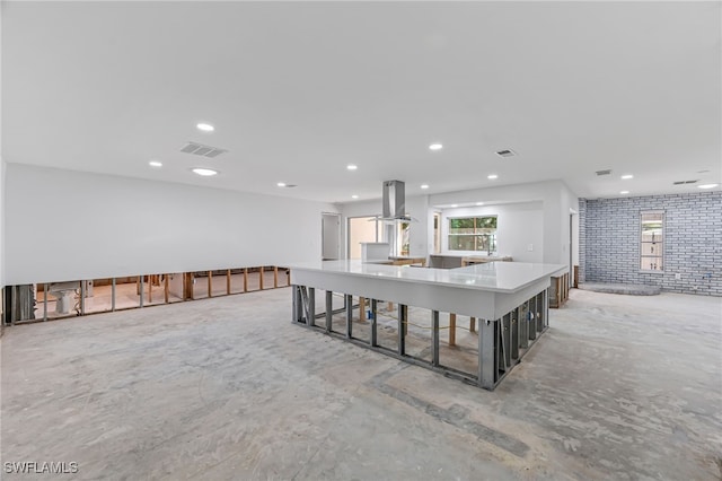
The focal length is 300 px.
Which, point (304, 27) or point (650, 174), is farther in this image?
point (650, 174)

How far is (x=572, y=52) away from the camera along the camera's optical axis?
185cm

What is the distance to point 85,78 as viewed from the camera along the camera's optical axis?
218 cm

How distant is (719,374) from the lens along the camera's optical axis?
117 inches

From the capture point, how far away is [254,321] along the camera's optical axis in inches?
192

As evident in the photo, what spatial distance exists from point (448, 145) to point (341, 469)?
3417 millimetres

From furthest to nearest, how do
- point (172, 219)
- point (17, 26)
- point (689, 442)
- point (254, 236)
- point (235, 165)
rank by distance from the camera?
point (254, 236) → point (172, 219) → point (235, 165) → point (689, 442) → point (17, 26)

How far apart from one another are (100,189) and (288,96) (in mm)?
5055

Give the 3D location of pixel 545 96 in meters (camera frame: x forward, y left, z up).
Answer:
(2.45, -1.49, 1.16)

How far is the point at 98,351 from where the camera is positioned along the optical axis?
359 centimetres

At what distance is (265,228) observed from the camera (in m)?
8.06

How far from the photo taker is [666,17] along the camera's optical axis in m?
1.56

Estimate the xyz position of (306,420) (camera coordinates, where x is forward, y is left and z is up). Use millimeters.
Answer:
(2217, 401, -1319)

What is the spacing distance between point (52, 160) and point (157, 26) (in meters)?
4.59

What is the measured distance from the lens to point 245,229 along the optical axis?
7609 mm

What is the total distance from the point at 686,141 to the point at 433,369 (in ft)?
13.0

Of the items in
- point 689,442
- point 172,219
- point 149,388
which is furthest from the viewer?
point 172,219

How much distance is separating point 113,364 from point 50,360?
2.54 ft

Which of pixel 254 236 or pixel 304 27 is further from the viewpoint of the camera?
pixel 254 236

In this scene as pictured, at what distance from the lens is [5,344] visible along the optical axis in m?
3.80

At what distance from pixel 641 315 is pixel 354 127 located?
5.85 m

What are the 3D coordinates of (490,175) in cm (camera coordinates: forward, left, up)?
(550, -235, 118)

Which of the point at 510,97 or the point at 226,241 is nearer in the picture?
the point at 510,97
